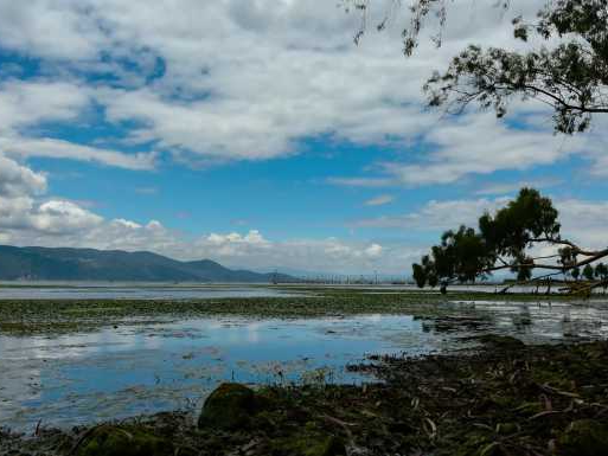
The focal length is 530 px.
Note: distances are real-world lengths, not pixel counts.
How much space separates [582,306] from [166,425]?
65.1 m

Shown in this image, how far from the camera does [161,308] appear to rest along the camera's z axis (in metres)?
55.9

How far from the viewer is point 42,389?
1596 centimetres

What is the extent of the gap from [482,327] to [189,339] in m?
18.9

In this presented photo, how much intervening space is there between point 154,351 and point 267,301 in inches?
1911

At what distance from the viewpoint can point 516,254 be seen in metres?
16.0

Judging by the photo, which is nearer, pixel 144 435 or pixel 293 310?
pixel 144 435

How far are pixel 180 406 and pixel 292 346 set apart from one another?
41.7 feet

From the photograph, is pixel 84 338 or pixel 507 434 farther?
pixel 84 338

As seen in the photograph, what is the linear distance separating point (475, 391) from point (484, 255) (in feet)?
11.7

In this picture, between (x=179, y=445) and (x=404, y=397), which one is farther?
(x=404, y=397)

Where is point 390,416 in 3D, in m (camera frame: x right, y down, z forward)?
(1.92, 4.20, 11.91)

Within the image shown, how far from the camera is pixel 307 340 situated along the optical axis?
28.6m

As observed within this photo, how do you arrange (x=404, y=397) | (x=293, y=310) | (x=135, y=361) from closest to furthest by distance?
(x=404, y=397)
(x=135, y=361)
(x=293, y=310)

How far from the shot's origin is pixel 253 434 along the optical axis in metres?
10.8

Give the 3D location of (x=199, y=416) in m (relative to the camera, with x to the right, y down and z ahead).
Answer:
(-2.38, 4.30, 12.10)

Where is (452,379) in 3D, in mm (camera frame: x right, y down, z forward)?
(4518, 4634, 16355)

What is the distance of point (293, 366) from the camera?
2026 cm

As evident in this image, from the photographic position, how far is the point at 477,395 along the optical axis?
13.6 metres

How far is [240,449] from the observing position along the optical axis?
993 cm

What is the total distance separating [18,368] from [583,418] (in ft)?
59.2

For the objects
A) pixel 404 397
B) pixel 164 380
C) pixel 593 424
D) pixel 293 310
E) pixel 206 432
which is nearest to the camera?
pixel 593 424

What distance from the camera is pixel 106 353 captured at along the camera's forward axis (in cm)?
2323
